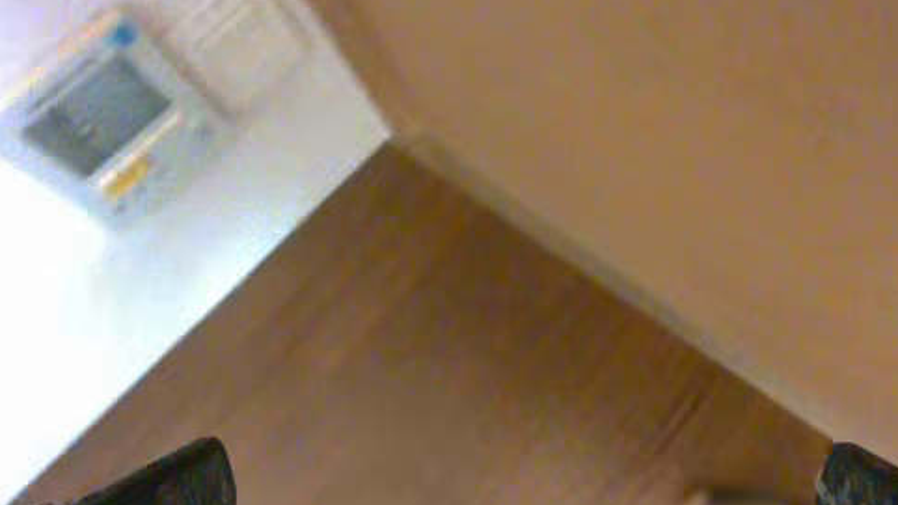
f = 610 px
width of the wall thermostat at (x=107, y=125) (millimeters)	128
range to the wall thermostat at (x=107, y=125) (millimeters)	427
